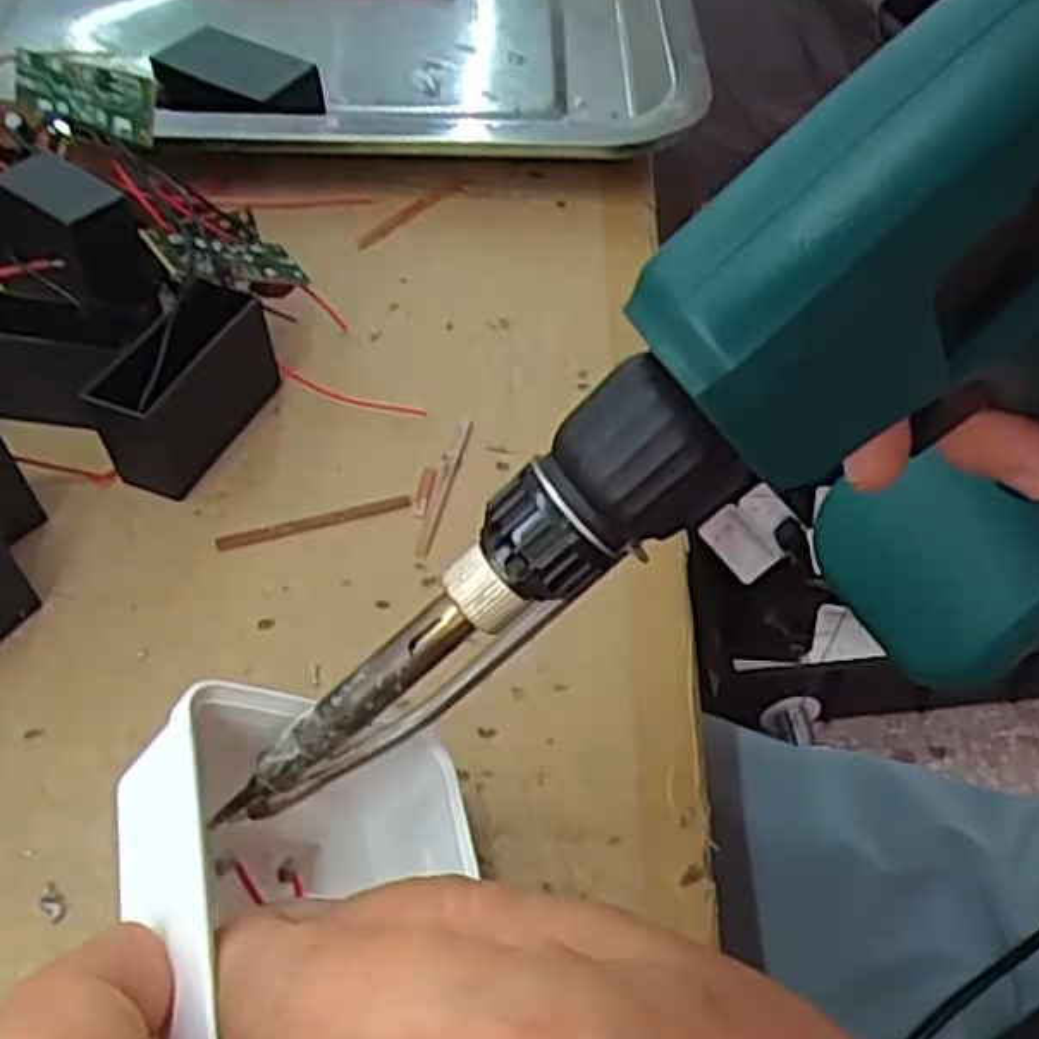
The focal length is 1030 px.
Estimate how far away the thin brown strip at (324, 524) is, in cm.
25.4
